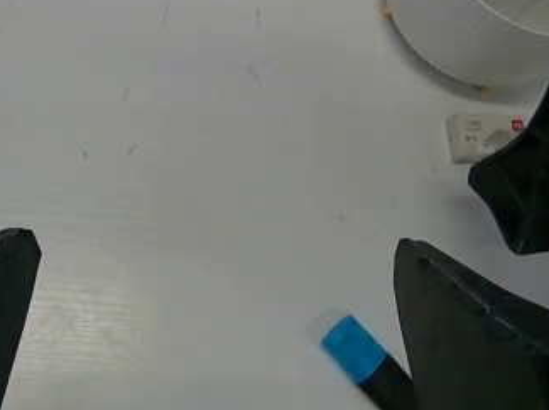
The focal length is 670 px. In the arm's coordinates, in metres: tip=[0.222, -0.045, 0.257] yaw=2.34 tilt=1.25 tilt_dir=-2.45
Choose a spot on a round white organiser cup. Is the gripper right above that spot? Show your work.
Round white organiser cup: at (495, 16)
Where the gripper would land: (132, 351)
Gap right in the image ≈ 0.192 m
Gap up in the image ≈ 0.187 m
Image right, in the arm's axes = (cos(yaw), sin(yaw)) = (cos(2.34), sin(2.34)) = (-0.696, 0.718)
Image up, in the arm's axes = (-sin(yaw), cos(yaw)) = (-0.718, -0.696)
Move = gap right * image right + gap up * image up = 0.192 * (-0.696, 0.718) + 0.187 * (-0.718, -0.696) = (-0.268, 0.008) m
Target = tip + move = (0.222, -0.045) + (-0.268, 0.008) = (-0.046, -0.037) m
Distance to move = sqrt((-0.268)^2 + 0.008^2) = 0.268 m
Lined up (within 0.02 m)? 0.268 >= 0.02, so no
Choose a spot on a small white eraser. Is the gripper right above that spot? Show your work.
Small white eraser: at (477, 135)
Where the gripper would land: (132, 351)
Gap right in the image ≈ 0.222 m
Gap up in the image ≈ 0.148 m
Image right, in the arm's axes = (cos(yaw), sin(yaw)) = (cos(2.34), sin(2.34)) = (-0.696, 0.718)
Image up, in the arm's axes = (-sin(yaw), cos(yaw)) = (-0.718, -0.696)
Move = gap right * image right + gap up * image up = 0.222 * (-0.696, 0.718) + 0.148 * (-0.718, -0.696) = (-0.261, 0.056) m
Target = tip + move = (0.222, -0.045) + (-0.261, 0.056) = (-0.039, 0.011) m
Distance to move = sqrt((-0.261)^2 + 0.056^2) = 0.267 m
Lined up (within 0.02 m)? 0.267 >= 0.02, so no
